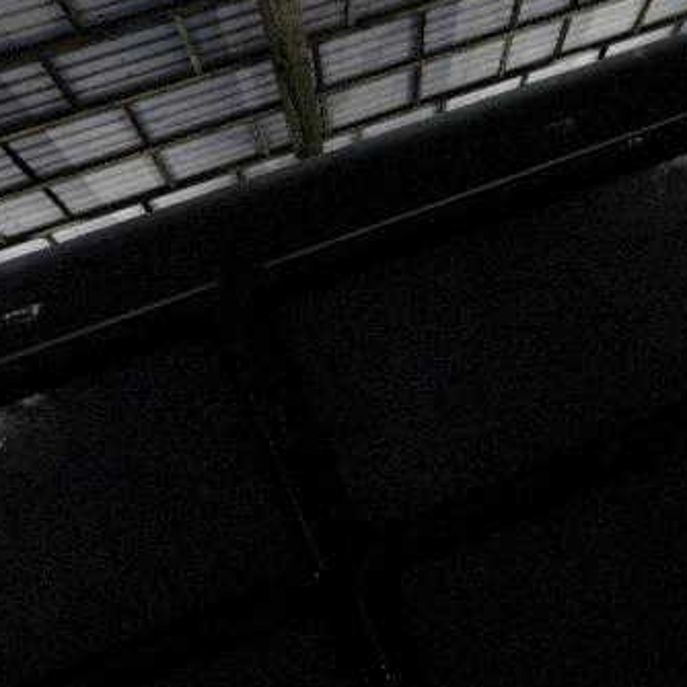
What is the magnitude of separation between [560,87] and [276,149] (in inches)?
331

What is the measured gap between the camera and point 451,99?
11.0 m

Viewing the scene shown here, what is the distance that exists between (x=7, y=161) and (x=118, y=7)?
253 centimetres

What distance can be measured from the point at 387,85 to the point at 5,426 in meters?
8.88

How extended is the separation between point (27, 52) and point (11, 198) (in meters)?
2.35

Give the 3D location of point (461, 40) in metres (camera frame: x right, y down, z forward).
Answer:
(1.78, -4.10, 9.82)

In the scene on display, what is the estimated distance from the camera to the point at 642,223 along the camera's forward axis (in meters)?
2.46

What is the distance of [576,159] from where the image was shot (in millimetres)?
2491

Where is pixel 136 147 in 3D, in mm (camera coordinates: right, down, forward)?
(-2503, -2393, 9614)

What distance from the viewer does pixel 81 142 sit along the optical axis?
9.23 m

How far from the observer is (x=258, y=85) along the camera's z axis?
9330mm

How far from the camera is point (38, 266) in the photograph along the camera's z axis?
248cm

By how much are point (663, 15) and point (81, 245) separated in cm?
1142

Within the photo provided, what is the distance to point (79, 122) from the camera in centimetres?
893

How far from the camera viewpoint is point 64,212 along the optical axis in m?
10.2

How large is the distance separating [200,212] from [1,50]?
638cm

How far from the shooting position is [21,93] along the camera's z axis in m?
8.30

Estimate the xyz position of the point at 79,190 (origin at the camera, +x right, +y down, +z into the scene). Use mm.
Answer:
(-3363, -1900, 9999)
